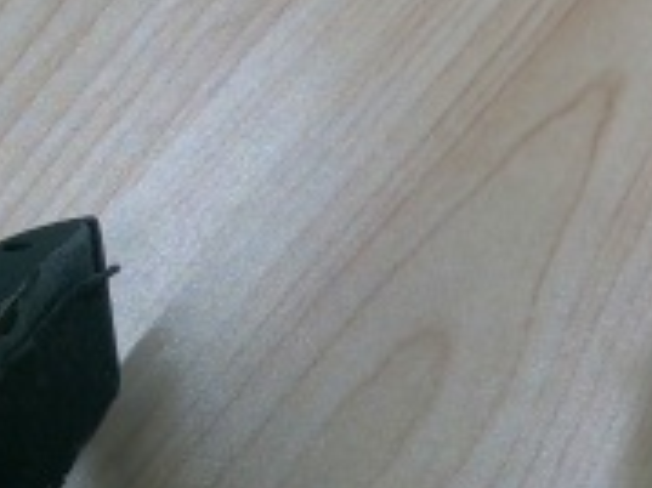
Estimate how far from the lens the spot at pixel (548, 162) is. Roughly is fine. 114 millimetres
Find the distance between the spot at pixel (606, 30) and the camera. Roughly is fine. 124 millimetres
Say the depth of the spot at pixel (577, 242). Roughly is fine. 108 millimetres
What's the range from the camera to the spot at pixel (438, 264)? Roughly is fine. 107 millimetres
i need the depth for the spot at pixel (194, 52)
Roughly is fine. 126 millimetres
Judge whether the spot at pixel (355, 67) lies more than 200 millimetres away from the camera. no
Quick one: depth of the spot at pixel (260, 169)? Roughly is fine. 116 millimetres
